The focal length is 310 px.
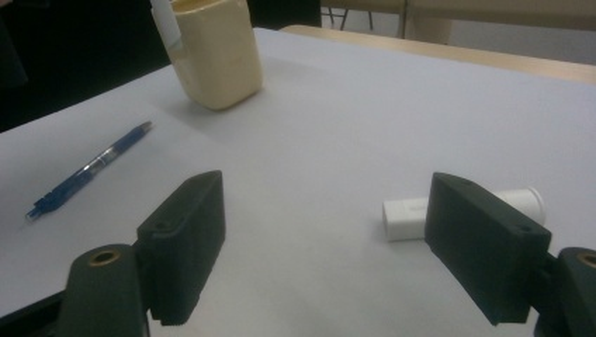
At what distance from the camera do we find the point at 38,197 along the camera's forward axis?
283 millimetres

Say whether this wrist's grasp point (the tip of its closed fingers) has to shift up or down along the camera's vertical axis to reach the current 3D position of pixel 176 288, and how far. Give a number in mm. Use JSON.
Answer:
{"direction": "down", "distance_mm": 20}

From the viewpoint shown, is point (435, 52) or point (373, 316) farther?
point (435, 52)

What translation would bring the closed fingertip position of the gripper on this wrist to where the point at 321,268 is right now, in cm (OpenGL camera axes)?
(0.6, -5.6, -7.7)

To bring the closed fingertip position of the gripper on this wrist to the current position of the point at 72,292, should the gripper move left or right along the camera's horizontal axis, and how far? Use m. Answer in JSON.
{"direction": "left", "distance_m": 0.048}

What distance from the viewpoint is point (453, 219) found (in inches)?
3.38

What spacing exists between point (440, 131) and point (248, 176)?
0.582ft

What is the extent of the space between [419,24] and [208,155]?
1.809m

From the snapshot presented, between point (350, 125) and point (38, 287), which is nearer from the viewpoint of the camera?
point (38, 287)

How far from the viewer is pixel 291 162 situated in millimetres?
272

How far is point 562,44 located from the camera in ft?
6.035

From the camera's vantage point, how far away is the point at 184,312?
0.071 meters

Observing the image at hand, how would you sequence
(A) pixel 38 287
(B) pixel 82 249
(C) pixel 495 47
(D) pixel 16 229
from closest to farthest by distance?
(A) pixel 38 287
(B) pixel 82 249
(D) pixel 16 229
(C) pixel 495 47

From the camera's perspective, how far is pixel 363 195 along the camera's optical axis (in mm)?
231

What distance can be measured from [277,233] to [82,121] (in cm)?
33.5

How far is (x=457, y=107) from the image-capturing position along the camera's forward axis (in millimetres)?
301

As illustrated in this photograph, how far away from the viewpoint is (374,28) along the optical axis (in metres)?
2.484

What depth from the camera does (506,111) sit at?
28.5 cm

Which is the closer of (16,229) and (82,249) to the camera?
(82,249)

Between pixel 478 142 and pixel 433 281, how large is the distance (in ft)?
0.468

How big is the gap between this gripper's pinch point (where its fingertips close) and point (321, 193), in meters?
0.127

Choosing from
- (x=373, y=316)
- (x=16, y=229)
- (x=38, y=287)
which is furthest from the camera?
(x=16, y=229)

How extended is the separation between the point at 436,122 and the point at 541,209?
0.430 feet

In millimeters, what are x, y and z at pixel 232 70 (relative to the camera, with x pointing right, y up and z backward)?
(-72, 108, -339)

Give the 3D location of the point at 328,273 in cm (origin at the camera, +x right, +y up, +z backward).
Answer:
(1.9, -6.4, -18.7)

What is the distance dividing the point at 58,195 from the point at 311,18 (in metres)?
1.266

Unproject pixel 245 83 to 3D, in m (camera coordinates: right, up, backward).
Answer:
(-0.061, 0.099, -0.357)
